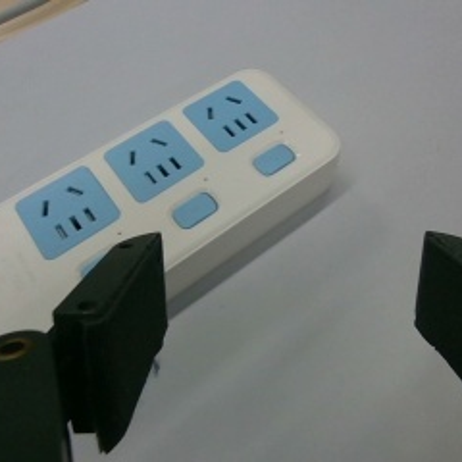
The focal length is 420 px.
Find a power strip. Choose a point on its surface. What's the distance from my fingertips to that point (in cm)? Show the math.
Where the fingertips would meet: at (295, 259), depth ≈ 11.4 cm
Power strip: at (205, 178), depth ≈ 18.0 cm
Forward = object depth − fingertip depth = 18.0 − 11.4 = 6.6 cm
Right of the fingertips ≈ -3.3 cm
Down from the fingertips ≈ -3.0 cm
Distance = √(forward² + right² + down²) = √(6.6² + (-3.3)² + (-3.0)²) = 8.0 cm
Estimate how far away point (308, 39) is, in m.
0.270
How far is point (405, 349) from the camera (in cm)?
17.6
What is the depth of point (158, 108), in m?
0.241
